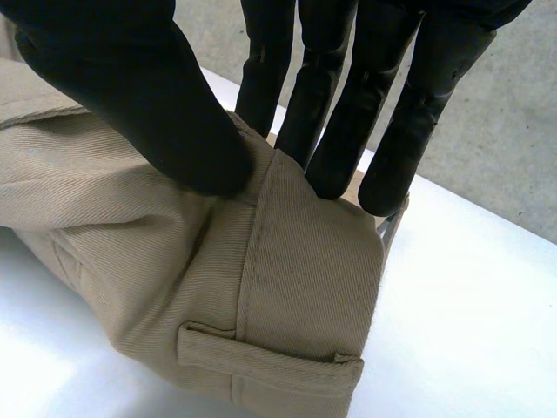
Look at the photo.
The surface at (x=492, y=58) is more remote from the camera than the surface at (x=503, y=310) by 0.229 m.
The surface at (x=49, y=286) appears at a camera distance of 0.162 m.
Comparing the surface at (x=431, y=201) with the surface at (x=34, y=406), the object at greater depth is the surface at (x=431, y=201).
Measured from the camera, the surface at (x=495, y=313) is 0.272 m away.
